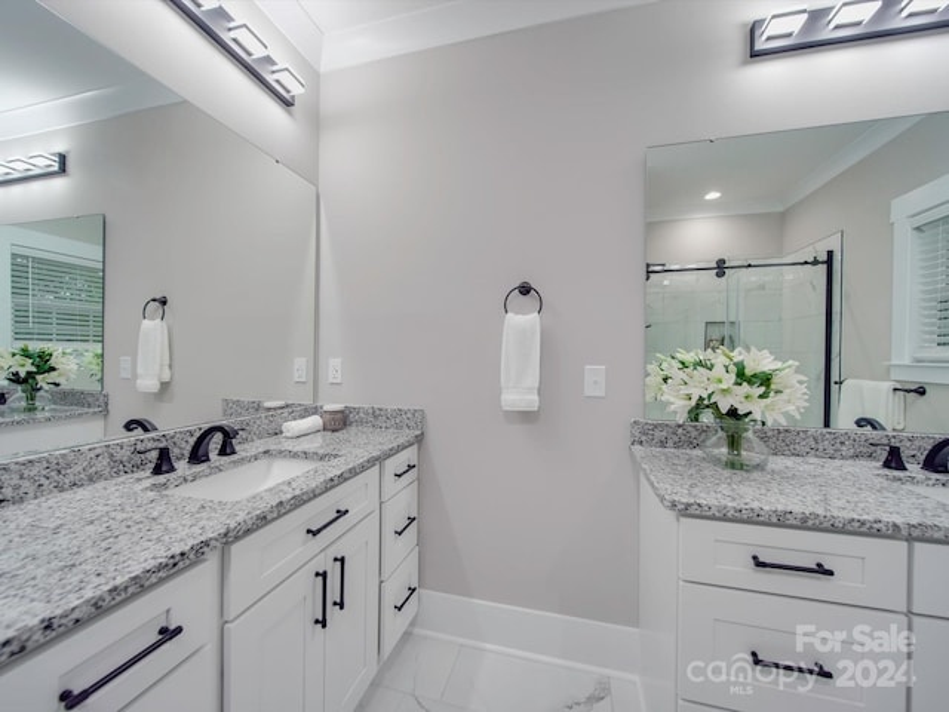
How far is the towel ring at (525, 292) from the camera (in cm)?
156.3
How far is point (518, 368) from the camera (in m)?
1.513
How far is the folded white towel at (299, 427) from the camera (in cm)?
158.2
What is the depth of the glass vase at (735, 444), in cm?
120.2
